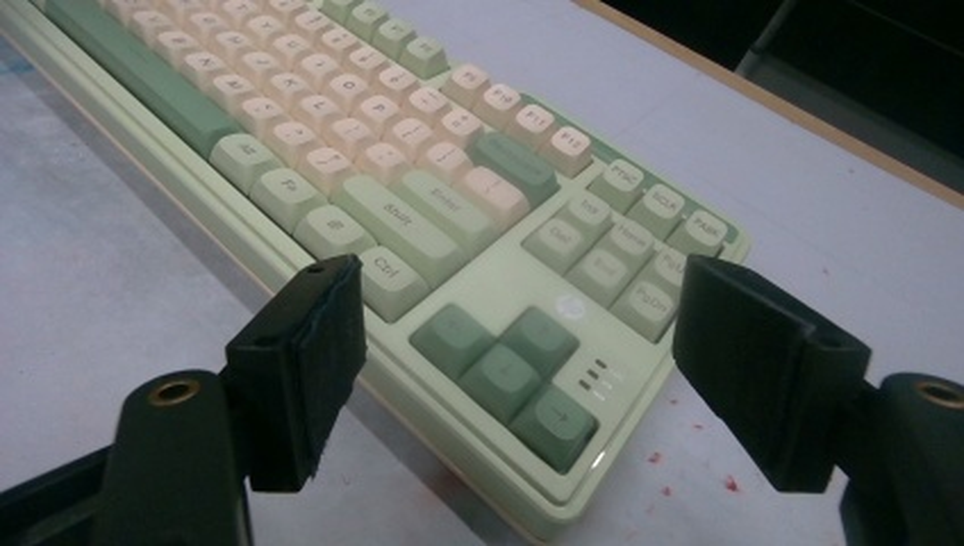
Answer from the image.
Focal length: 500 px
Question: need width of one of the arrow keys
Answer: Something like 0.017 meters.

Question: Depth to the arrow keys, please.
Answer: I'd say 0.139 meters.

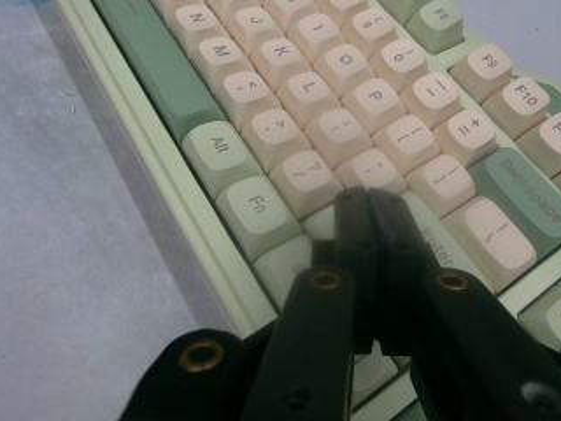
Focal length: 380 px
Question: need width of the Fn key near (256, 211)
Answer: Something like 0.016 meters.

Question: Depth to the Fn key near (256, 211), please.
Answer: I'd say 0.109 meters.

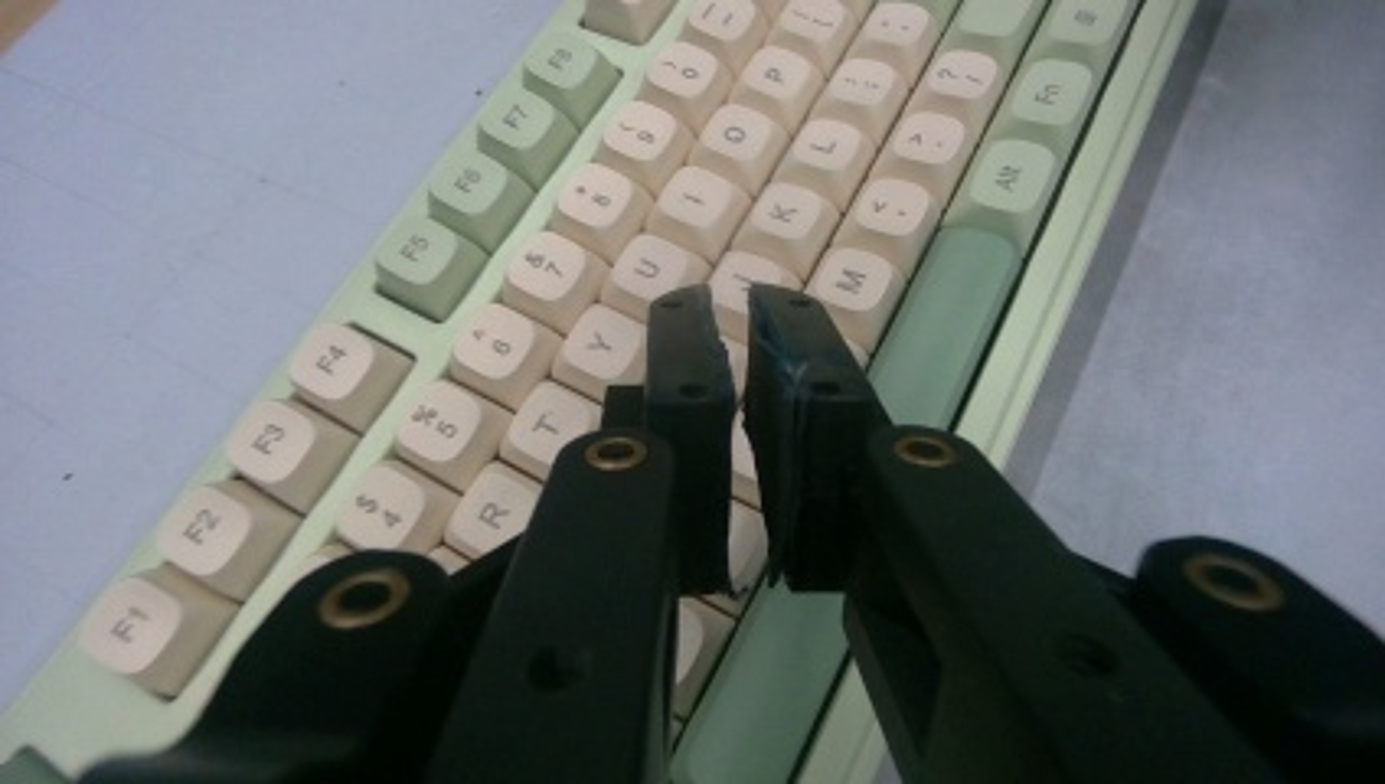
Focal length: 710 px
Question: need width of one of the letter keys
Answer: Something like 0.017 meters.

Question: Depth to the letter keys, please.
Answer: I'd say 0.149 meters.

